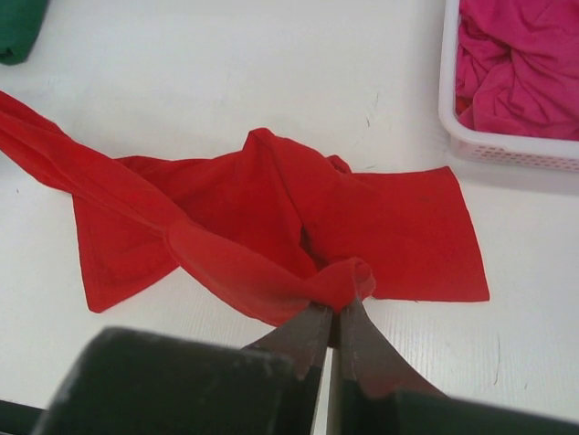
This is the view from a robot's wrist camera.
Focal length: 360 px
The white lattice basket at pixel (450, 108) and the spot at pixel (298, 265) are two hundred thirty-nine millimetres apart.
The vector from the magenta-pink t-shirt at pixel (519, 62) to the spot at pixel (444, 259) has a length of two hundred thirty-seven millimetres.
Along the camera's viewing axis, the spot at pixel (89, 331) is four hundred thirty-four millimetres out.
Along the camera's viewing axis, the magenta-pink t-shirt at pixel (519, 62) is four hundred seven millimetres out.
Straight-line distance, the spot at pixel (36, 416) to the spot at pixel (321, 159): four hundred thirty-one millimetres.
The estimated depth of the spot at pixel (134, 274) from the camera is four hundred thirty-nine millimetres.
